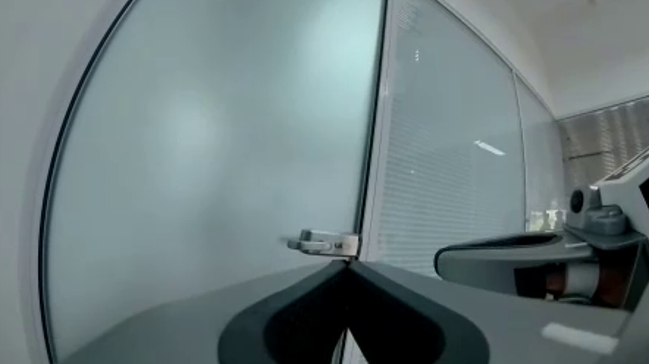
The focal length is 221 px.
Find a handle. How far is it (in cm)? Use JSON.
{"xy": [325, 245], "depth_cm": 59.4}
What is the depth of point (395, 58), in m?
0.81
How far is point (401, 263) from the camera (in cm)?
68.7
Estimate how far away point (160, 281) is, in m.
0.41
